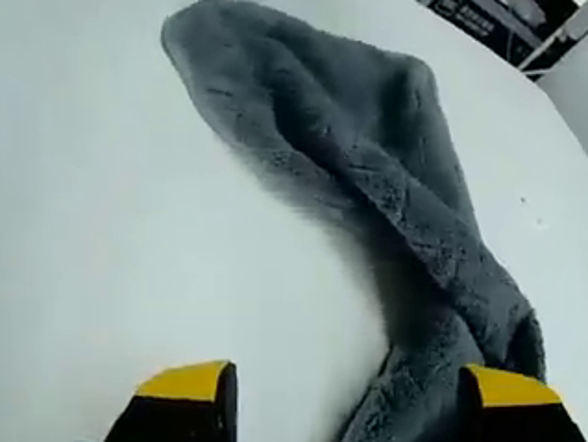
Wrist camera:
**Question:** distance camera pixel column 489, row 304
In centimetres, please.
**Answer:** 19.2 cm

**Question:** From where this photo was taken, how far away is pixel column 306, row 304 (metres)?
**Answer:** 0.200 m

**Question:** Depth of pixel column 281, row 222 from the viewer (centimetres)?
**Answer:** 22.0 cm

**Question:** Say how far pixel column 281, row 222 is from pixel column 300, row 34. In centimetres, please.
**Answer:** 18.7 cm

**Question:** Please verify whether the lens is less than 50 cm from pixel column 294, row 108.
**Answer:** yes

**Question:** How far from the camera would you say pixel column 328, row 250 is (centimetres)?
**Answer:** 22.5 cm

